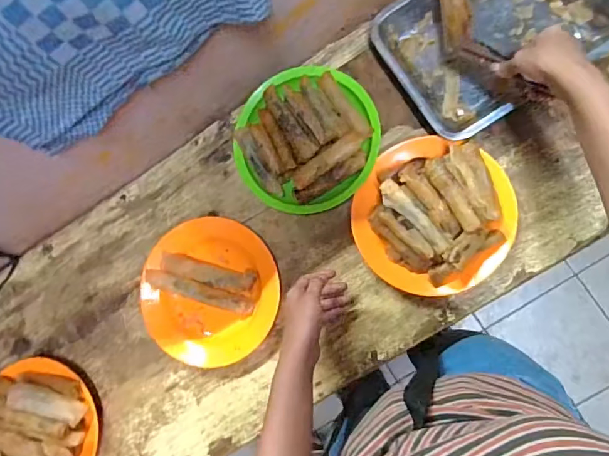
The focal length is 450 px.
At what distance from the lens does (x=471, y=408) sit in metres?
0.413

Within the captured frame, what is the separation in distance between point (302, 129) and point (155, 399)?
460mm

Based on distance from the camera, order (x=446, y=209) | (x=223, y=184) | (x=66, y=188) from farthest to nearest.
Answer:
(x=66, y=188)
(x=223, y=184)
(x=446, y=209)

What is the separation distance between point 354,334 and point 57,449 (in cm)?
44.7

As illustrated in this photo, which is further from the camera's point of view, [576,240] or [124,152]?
[124,152]

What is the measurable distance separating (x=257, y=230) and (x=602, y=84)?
1.513 ft

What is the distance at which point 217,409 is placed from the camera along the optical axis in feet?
2.182

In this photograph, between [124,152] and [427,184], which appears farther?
[124,152]

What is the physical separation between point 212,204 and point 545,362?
1037 mm

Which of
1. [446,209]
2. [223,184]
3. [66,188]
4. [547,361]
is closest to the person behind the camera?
[446,209]

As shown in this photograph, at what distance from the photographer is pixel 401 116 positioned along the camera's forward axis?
0.653 m

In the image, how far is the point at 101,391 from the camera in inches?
28.21

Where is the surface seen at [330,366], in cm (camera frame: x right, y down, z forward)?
(3.7, 19.9, 64.6)

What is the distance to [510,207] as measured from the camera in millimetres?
579

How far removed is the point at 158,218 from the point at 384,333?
0.397 metres

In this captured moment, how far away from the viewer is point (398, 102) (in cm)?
65.3

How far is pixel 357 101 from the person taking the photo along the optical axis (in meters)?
0.622

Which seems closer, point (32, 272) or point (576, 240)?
point (576, 240)

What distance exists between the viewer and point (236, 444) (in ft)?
2.177

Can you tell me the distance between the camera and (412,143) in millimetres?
595

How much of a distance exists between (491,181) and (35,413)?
0.707 m

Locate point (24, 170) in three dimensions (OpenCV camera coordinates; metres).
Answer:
(-0.462, -0.096, 0.762)

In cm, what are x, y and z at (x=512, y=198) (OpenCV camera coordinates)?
(27.2, -3.8, 57.9)
